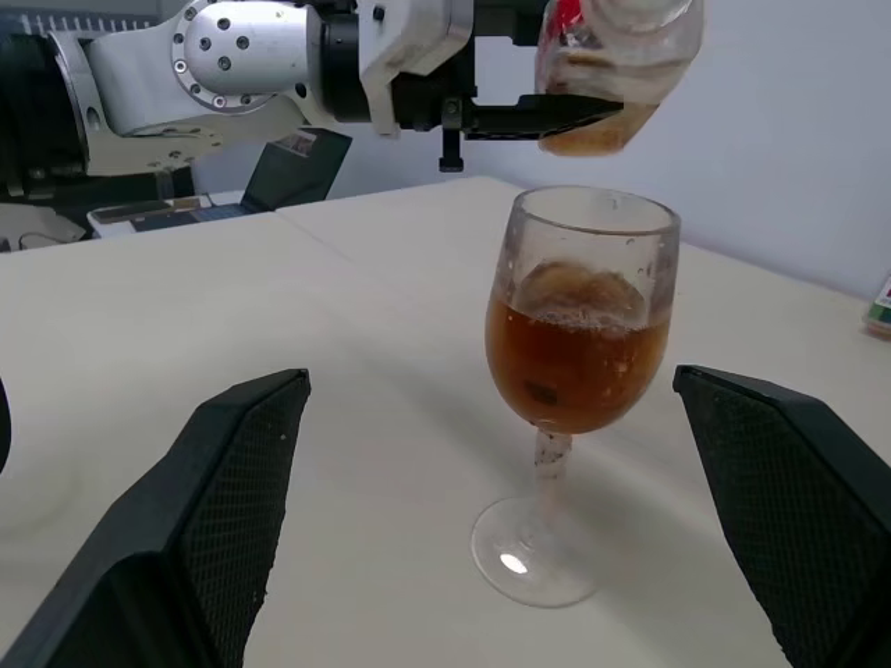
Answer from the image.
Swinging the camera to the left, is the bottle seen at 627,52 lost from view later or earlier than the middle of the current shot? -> earlier
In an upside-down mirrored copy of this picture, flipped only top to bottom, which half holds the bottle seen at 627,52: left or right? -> right
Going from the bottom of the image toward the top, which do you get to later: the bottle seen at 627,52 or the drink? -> the bottle
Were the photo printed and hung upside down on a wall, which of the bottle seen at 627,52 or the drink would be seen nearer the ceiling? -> the drink
